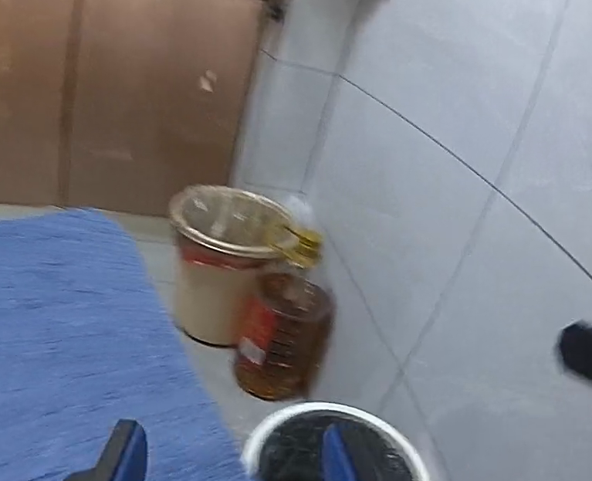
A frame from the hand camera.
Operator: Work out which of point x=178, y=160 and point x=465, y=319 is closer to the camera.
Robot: point x=465, y=319
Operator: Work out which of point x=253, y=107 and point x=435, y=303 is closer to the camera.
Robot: point x=435, y=303
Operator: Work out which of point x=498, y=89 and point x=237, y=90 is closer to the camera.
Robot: point x=498, y=89
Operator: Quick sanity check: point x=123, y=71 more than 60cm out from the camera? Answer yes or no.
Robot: yes
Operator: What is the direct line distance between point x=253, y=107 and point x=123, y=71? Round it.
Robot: approximately 33cm
